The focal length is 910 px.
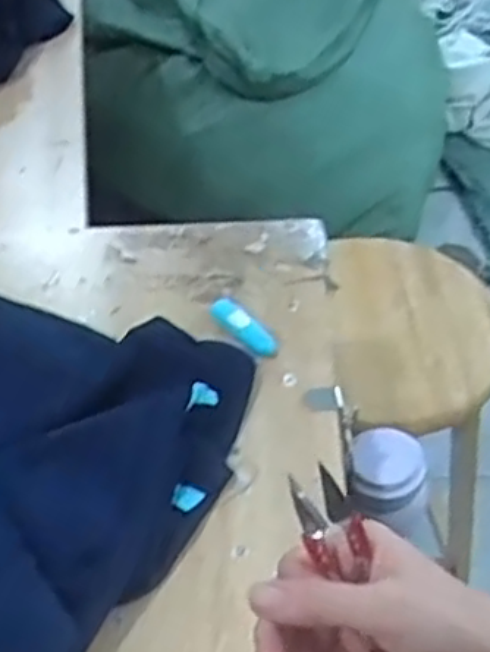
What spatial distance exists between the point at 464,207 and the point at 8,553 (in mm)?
1618

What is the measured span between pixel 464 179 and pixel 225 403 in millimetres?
1566

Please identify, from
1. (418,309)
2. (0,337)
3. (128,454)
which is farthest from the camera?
(418,309)

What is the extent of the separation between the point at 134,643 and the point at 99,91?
118.1 centimetres

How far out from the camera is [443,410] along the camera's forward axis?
93.9 cm

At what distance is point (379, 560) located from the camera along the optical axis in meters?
0.400

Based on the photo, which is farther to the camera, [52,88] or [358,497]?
[52,88]

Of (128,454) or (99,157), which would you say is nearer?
(128,454)

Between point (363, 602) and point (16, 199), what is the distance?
621mm

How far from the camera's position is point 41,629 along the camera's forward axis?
19.48 inches

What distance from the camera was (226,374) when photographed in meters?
0.662

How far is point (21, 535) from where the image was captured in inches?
21.45

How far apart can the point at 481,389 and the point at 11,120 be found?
0.579 m

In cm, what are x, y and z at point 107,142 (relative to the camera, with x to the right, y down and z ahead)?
(-24.1, -31.8, 162.0)

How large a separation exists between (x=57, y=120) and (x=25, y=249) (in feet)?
0.820

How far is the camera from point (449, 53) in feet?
7.143

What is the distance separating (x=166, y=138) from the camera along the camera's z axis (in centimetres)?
163.4

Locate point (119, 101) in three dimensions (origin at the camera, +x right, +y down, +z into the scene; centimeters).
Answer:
(-21.4, -37.8, 157.9)

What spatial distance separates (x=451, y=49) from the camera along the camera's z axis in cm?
221.7

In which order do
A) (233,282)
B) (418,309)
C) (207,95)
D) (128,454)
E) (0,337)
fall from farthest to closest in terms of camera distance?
(207,95) > (418,309) > (233,282) > (0,337) > (128,454)

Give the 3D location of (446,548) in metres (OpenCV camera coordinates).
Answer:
(0.277, 0.308, 1.250)

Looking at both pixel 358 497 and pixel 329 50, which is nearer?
pixel 358 497

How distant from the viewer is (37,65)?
1.095m
